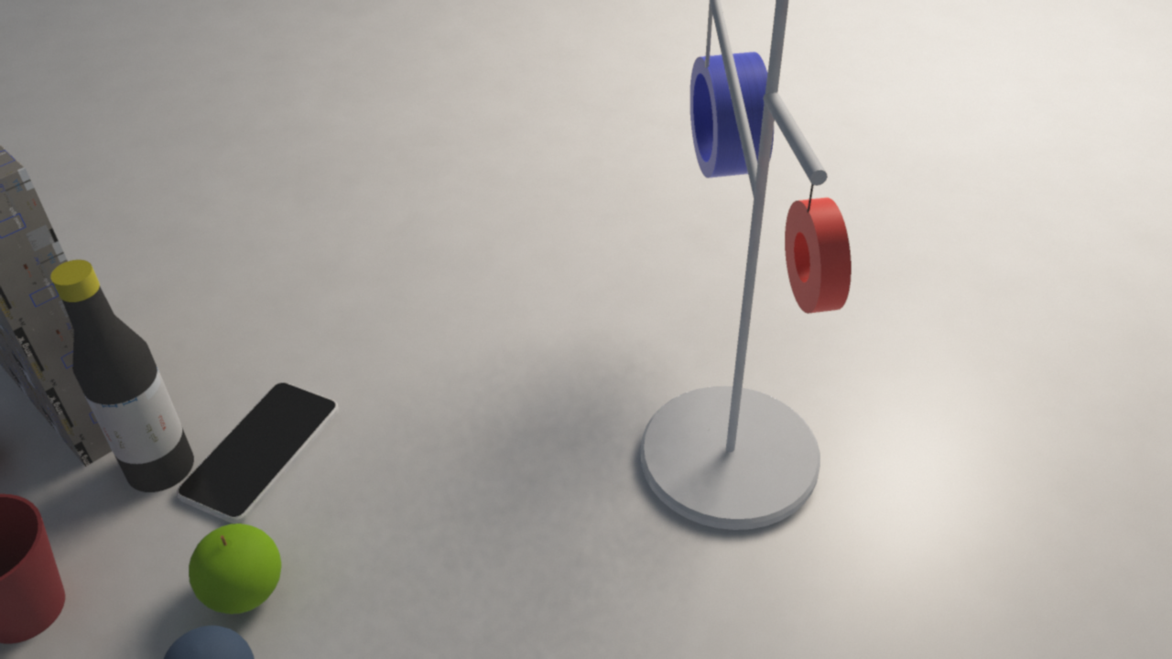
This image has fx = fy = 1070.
Q: what is distance of the phone at (x=257, y=452) to the camera
A: 0.972m.
Q: Under 2m from the camera, the bottle at (x=123, y=385)? Return a boolean.
A: True
Q: Is the distance from the camera to the surface at (x=676, y=183) greater than the distance to the surface at (x=280, y=478)? Return a boolean.
A: True
Q: Need to know if the surface at (x=76, y=15) is further from the camera than the surface at (x=795, y=169). Return a boolean.
A: True
Q: Please give distance of the surface at (x=799, y=469) from the surface at (x=676, y=183).
A: 0.452m.
Q: Please tell me the depth of the surface at (x=799, y=469) as seen from the camera.
A: 0.940m.
Q: What is the depth value of the surface at (x=229, y=461)?
A: 0.965m.
